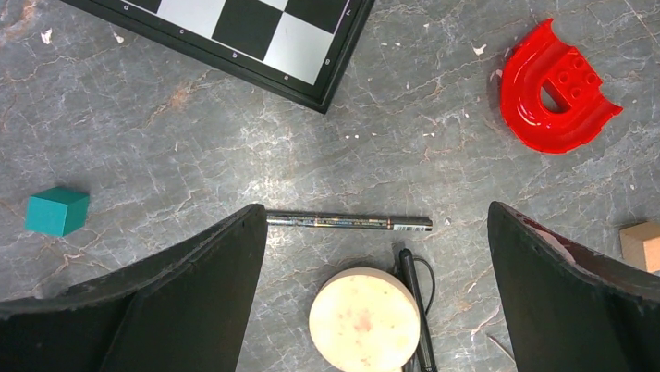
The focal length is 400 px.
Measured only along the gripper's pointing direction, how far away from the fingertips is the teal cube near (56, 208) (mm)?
approximately 69 mm

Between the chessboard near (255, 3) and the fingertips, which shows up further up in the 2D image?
the chessboard near (255, 3)

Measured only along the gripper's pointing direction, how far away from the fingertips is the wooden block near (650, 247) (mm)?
approximately 70 mm

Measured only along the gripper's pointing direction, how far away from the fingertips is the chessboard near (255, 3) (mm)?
approximately 161 mm

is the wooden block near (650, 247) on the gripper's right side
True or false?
true

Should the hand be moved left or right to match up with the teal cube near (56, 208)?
left

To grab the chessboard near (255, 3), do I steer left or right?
left

